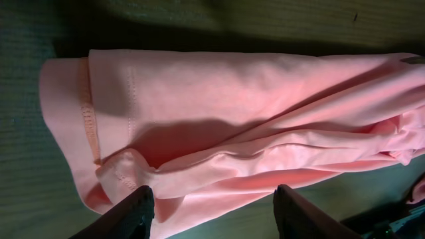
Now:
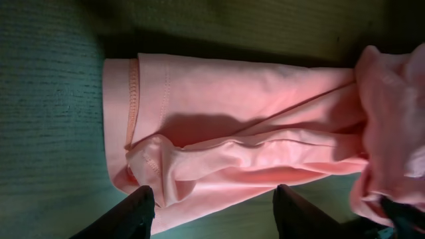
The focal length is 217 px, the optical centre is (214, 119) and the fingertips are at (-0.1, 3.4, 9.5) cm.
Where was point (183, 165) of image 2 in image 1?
[162, 184]
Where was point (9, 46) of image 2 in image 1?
out of view
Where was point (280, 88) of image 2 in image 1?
[282, 84]
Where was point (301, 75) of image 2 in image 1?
[309, 66]
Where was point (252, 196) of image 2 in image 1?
[252, 200]
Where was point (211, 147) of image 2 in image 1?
[196, 164]
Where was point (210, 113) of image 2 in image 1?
[195, 119]
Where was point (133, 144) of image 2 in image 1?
[103, 159]
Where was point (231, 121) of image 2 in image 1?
[222, 125]
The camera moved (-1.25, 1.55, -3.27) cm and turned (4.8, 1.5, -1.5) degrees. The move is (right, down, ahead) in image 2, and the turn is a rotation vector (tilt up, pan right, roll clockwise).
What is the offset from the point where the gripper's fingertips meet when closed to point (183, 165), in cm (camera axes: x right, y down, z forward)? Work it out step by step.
Same point in image 1: (162, 184)
Lens distortion: small
With the camera's turn undone = (162, 184) rotated by (-4.8, -1.5, 1.5) degrees = (152, 203)
Disparity in y = 203 - 165 = 38 px
Pixels from centre = 203 - 119 = 84 px
Depth = (focal length × move down - pixels from centre × move ahead) / disparity = (217 × 1.55 - 84 × (-3.27)) / 38 = (336.35 - (-274.68)) / 38 = 611.03 / 38 = 16.1 cm
Right of the camera = (x - centre x) × depth / focal length = (183 - 214) × 16.1 / 217 = -2.3 cm
Down from the camera = (y - centre y) × depth / focal length = (165 - 119) × 16.1 / 217 = 3.4 cm
From the fingertips = (right, down, depth) - fingertips = (-2.3, 3.4, 16.1) - (-0.1, 3.4, 9.5) = (-2.2, 0.0, 6.6) cm
Between the fingers? no
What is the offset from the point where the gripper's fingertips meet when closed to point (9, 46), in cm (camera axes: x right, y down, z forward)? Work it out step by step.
Same point in image 1: out of view, so can't triangulate
Depth by eye ≈ 11.8 cm
Right of the camera ≈ -11.3 cm
Down from the camera ≈ -4.1 cm
From the fingertips = (right, down, depth) - fingertips = (-11.3, -4.1, 11.8) - (-0.1, 3.4, 9.5) = (-11.2, -7.5, 2.3) cm
Between the fingers? no
